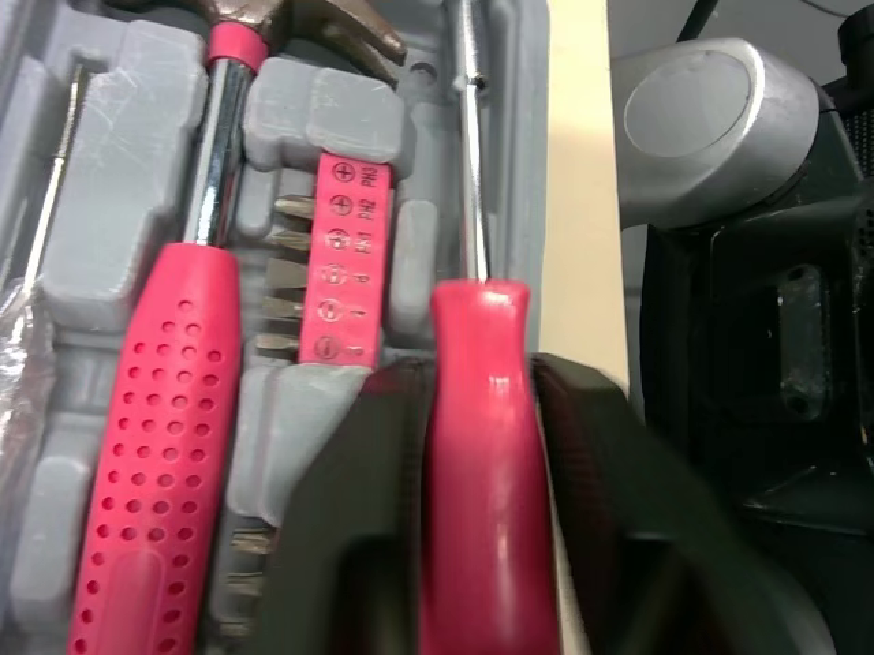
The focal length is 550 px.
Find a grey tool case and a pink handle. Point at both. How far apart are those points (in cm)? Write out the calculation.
Grey tool case: pixel (310, 105), depth ≈ 11.8 cm
Pink handle: pixel (174, 395), depth ≈ 10.1 cm
Offset in the image plane ≈ 6.4 cm
Depth offset = 11.8 - 10.1 = 1.7 cm
Total distance = sqrt(offset in the image plane^2 + depth offset^2) = sqrt(6.4^2 + 1.7^2) = 6.6 cm
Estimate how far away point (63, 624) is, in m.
0.097
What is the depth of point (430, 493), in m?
0.086
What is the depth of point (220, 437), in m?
0.105
